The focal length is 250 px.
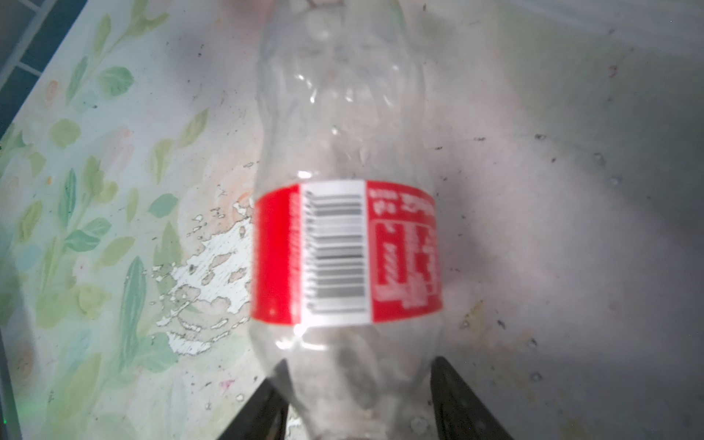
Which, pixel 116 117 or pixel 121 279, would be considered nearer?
pixel 121 279

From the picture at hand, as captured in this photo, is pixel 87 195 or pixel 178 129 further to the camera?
pixel 87 195

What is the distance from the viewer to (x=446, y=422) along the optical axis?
0.259 ft

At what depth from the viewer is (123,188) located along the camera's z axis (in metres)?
0.187

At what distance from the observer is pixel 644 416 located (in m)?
0.080

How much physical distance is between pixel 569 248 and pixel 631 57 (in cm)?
7.4

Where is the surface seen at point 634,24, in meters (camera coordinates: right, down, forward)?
(0.108, -0.076, 0.097)

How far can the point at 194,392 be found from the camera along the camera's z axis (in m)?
0.138

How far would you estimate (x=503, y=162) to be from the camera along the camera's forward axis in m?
0.105

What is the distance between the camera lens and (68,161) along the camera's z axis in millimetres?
218

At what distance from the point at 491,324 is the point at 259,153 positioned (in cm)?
14.5

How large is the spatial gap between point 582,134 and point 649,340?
72 millimetres

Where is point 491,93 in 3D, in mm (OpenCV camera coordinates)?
(59, -57, 110)

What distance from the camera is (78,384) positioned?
0.171 meters

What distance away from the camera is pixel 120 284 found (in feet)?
0.563

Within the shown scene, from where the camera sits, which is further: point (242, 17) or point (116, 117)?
point (116, 117)

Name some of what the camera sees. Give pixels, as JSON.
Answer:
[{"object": "clear bottle", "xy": [343, 153]}]

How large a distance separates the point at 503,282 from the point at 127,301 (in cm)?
22.5
